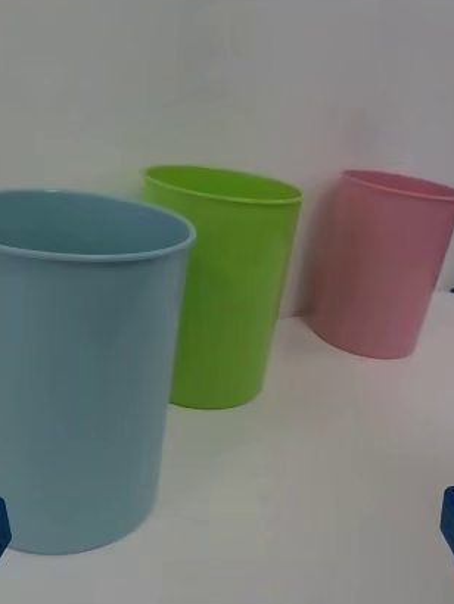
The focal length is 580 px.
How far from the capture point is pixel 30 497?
0.37 m

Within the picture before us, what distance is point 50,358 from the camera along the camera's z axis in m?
0.33

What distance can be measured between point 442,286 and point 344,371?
457mm

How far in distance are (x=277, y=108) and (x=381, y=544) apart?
1.641 ft

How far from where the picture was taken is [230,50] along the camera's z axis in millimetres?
642

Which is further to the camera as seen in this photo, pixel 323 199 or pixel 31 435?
pixel 323 199

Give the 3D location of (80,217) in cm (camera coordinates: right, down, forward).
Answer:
(-11.4, -6.5, 45.7)

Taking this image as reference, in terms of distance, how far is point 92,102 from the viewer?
0.58m

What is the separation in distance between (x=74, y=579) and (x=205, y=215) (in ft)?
1.03

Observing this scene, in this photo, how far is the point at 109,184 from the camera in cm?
61.7

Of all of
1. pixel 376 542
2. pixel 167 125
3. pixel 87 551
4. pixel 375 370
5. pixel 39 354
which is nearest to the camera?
pixel 39 354

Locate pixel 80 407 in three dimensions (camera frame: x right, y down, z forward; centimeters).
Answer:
(-9.0, 6.5, 35.1)

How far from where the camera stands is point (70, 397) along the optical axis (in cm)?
34.6

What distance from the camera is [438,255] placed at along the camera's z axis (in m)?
0.75

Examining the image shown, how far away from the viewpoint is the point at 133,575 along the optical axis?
38.7cm

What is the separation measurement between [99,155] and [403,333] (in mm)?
447

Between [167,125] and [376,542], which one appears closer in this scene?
[376,542]

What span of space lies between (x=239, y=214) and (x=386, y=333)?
0.34m

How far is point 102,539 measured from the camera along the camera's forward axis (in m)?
0.40

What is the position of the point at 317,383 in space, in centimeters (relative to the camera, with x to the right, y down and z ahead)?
(10.9, 9.9, 69.1)

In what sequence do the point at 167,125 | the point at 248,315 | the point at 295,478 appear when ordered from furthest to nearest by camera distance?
the point at 167,125 > the point at 248,315 > the point at 295,478

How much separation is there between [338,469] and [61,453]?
27.8 cm

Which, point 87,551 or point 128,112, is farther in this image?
point 128,112
